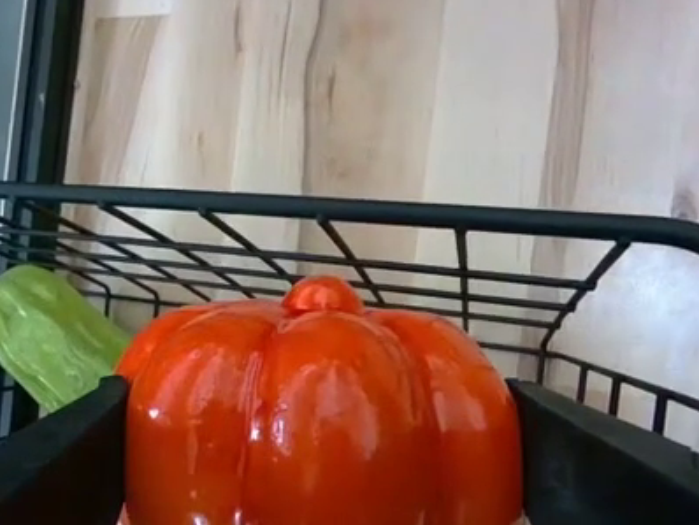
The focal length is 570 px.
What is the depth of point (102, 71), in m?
0.29
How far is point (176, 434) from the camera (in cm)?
8.6
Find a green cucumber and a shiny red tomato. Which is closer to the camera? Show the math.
Green cucumber: pixel (44, 334), depth ≈ 23.4 cm
Shiny red tomato: pixel (315, 448), depth ≈ 7.9 cm
Comparison: 7.9 < 23.4
Closer to the camera: shiny red tomato
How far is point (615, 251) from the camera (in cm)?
10.9
